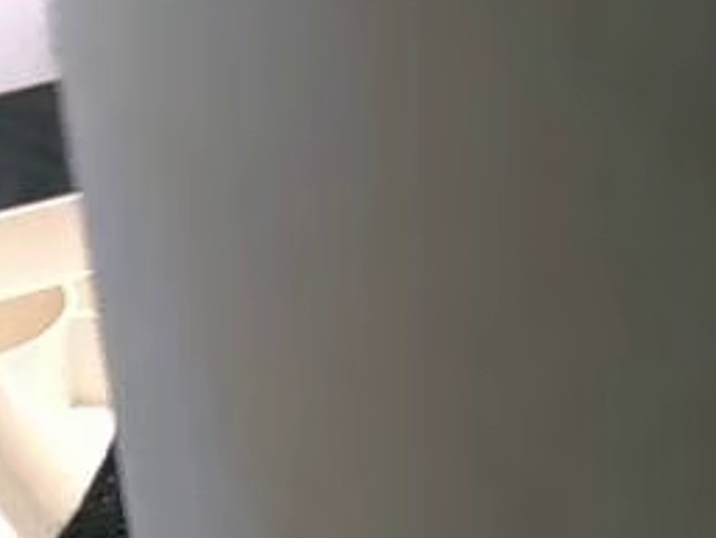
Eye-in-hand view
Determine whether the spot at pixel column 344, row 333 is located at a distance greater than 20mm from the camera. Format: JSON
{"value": true}

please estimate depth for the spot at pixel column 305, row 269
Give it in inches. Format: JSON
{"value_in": 1.8}

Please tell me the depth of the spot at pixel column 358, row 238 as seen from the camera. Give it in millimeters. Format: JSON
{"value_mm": 44}

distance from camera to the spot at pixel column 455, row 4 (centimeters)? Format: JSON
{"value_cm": 3.9}

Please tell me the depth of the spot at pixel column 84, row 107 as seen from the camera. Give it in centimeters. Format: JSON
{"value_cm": 5.0}

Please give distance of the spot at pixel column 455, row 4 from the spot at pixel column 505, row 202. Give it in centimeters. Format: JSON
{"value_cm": 0.7}

